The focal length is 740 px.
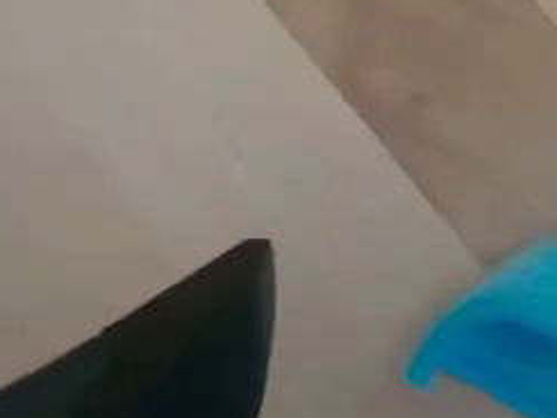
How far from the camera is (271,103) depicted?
14.7cm

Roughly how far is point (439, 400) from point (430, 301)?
1.8cm

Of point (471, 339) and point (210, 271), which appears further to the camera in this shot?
point (471, 339)

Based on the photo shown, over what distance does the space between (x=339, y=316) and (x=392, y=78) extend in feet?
0.159

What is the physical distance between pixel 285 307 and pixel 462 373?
35 millimetres

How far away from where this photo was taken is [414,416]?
5.42 inches

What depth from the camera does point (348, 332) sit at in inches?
5.52

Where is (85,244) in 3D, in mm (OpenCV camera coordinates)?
(-35, 6, 144)

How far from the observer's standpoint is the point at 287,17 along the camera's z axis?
0.491ft

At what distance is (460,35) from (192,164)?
0.061m

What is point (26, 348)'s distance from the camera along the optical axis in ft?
0.462

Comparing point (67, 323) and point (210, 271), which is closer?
point (210, 271)

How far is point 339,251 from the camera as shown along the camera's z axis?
142mm

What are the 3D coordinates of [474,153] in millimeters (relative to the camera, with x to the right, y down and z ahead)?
(39, -11, 145)

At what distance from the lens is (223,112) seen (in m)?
0.147

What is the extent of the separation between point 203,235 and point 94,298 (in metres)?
0.022

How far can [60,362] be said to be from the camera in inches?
2.98

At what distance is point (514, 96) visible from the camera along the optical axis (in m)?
0.146

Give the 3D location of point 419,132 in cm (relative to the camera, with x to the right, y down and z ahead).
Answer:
(2.8, -1.5, 14.6)

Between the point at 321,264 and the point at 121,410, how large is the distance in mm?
79
